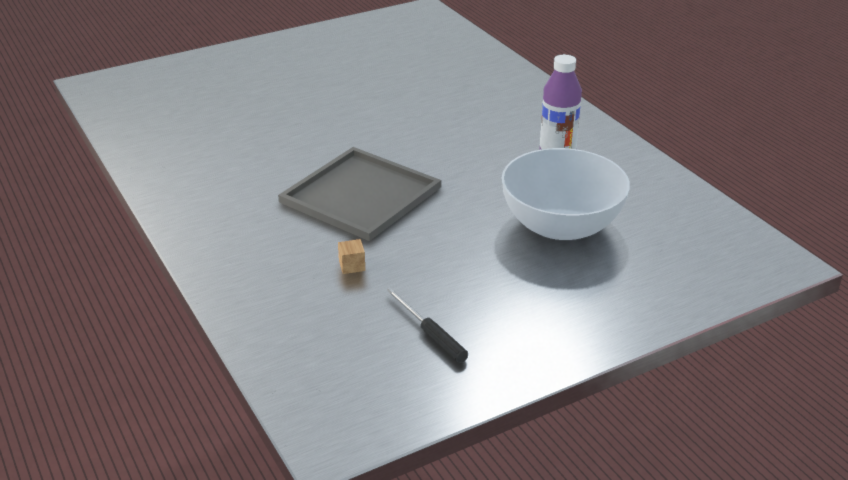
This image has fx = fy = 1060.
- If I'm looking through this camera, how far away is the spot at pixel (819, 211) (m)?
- 2.92 m
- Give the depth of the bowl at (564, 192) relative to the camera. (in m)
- 1.45 m
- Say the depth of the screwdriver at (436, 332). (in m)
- 1.20 m
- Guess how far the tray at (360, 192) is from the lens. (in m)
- 1.47 m
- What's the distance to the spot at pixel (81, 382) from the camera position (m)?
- 2.36 m
